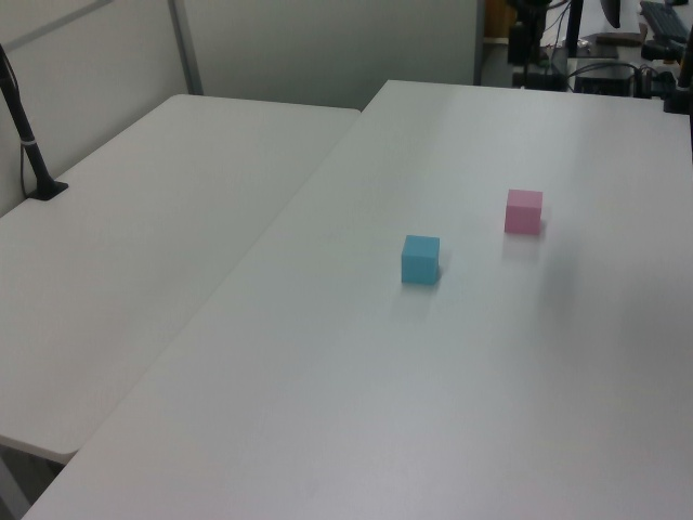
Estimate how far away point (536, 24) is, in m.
1.002
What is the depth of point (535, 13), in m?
1.011
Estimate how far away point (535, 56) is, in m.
1.098
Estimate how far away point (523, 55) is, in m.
0.986
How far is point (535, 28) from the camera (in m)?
1.002
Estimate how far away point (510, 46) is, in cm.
98.7
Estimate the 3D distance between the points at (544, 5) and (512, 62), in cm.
9.0
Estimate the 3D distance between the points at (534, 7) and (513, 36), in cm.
5.2
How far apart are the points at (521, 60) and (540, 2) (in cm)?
8.4
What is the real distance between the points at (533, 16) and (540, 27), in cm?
5.0
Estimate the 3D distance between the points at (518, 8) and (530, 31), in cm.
4.2
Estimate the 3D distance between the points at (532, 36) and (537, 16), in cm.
4.3
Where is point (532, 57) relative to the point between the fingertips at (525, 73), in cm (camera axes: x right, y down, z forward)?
1.8, -3.2, 2.5
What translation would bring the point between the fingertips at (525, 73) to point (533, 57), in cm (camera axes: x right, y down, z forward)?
1.9, -3.2, 2.4
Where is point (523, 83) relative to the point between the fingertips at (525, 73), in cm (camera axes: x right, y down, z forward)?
-1.4, 2.8, -3.9
